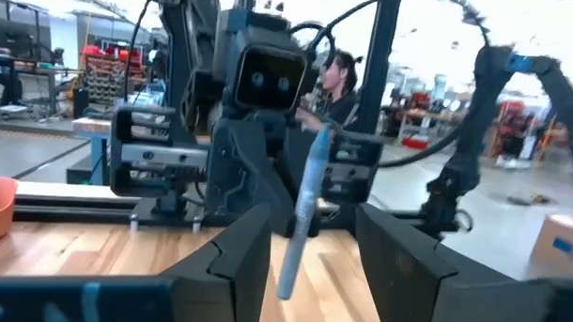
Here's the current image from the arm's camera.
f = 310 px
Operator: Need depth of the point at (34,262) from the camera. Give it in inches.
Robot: approx. 16.6 inches
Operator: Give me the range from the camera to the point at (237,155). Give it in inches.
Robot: approx. 7.4 inches
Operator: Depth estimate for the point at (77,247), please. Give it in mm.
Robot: approx. 469 millimetres
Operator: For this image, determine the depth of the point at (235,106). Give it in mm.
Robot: approx. 241 millimetres
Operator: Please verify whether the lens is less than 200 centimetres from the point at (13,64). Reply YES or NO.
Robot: NO
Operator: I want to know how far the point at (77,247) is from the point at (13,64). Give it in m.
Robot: approx. 5.363 metres
